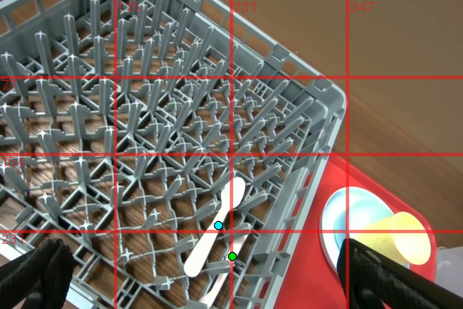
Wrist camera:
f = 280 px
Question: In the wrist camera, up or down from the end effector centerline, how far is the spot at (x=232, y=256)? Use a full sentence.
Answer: The gripper's vertical error to the spot at (x=232, y=256), expressed in its own frame, is 21.2 cm down.

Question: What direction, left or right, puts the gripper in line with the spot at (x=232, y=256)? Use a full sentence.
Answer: Relative to my fingers, the spot at (x=232, y=256) is on my right.

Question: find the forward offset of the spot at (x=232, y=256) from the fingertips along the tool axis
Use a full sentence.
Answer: Along the gripper's pointing direction, the spot at (x=232, y=256) lies ahead of the fingertips by 20.3 cm.

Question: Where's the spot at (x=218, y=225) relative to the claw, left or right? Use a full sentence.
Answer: With respect to the fingers, the spot at (x=218, y=225) is located on the right.

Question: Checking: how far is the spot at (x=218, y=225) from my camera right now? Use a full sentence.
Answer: As far as I can tell, the spot at (x=218, y=225) is 38.0 cm from the camera.

